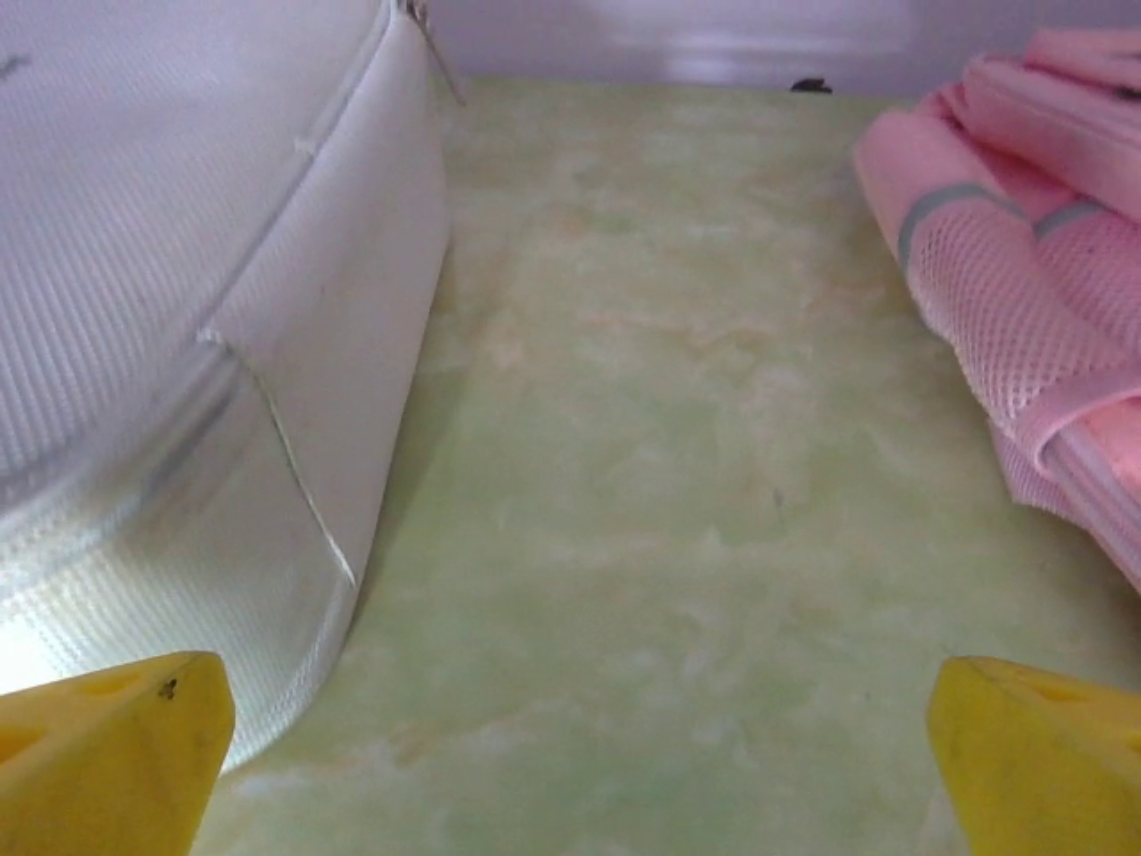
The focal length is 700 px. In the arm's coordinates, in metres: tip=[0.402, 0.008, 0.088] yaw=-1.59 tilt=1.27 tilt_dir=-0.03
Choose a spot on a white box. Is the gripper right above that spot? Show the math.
White box: pixel (198, 357)
Where the gripper would land: (566, 809)
Offset right in the image ≈ -0.062 m
Offset up in the image ≈ 0.041 m
Image right, in the arm's axes = (cos(yaw), sin(yaw)) = (cos(-1.59), sin(-1.59)) = (-0.019, -1.000)
Image up, in the arm's axes = (-sin(yaw), cos(yaw)) = (1.000, -0.019)
Move = offset right · image right + offset up · image up = -0.062 · (-0.019, -1.000) + 0.041 · (1.000, -0.019) = (0.042, 0.061) m
New position = tip + move = (0.402, 0.008) + (0.042, 0.061) = (0.444, 0.069) m
Distance to move = √(0.042² + 0.061²) = 0.074 m
Lined up (within 0.02 m)? 0.074 ≥ 0.02, so no
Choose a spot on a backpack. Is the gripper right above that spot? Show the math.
Backpack: pixel (1017, 268)
Where the gripper would land: (566, 809)
Offset right in the image ≈ 0.129 m
Offset up in the image ≈ 0.134 m
Image right, in the arm's axes = (cos(yaw), sin(yaw)) = (cos(-1.59), sin(-1.59)) = (-0.019, -1.000)
Image up, in the arm's axes = (-sin(yaw), cos(yaw)) = (1.000, -0.019)
Move = offset right · image right + offset up · image up = 0.129 · (-0.019, -1.000) + 0.134 · (1.000, -0.019) = (0.132, -0.132) m
New position = tip + move = (0.402, 0.008) + (0.132, -0.132) = (0.534, -0.124) m
Distance to move = √(0.132² + (-0.132)²) = 0.187 m
Lined up (within 0.02 m)? 0.187 ≥ 0.02, so no
